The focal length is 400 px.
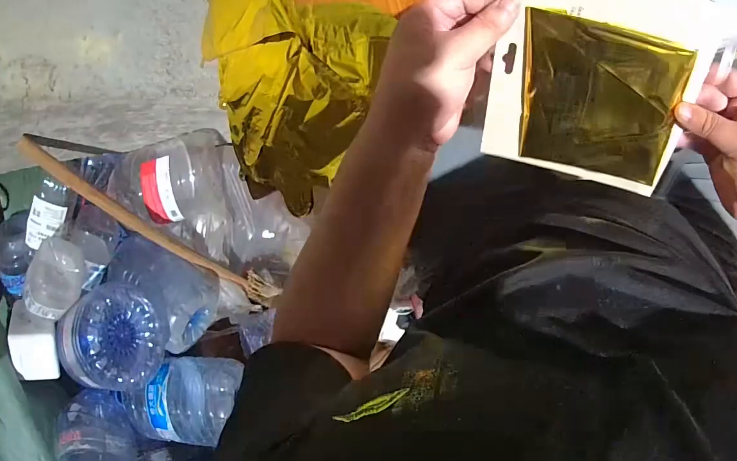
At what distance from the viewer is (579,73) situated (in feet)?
0.807

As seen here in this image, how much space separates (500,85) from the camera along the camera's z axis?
29.3 cm

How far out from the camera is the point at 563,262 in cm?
26.5

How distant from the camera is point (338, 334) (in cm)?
36.6

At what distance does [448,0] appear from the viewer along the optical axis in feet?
0.839

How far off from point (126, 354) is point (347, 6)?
77.6cm

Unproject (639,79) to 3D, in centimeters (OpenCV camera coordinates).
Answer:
(18.8, -11.9, 22.3)

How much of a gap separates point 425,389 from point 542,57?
246 millimetres

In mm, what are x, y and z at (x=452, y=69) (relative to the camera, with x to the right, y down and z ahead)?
(52, -111, 250)

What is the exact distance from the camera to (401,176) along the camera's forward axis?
0.298 metres

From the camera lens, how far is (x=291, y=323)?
365 millimetres

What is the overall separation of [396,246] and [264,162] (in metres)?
0.240

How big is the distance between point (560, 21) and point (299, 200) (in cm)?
35.1

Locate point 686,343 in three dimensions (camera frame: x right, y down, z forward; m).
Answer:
(0.203, 0.071, 0.185)

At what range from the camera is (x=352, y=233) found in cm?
31.4

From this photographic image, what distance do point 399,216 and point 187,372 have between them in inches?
33.21

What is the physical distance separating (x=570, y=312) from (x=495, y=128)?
17.0 centimetres

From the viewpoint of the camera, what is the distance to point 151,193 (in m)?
0.939
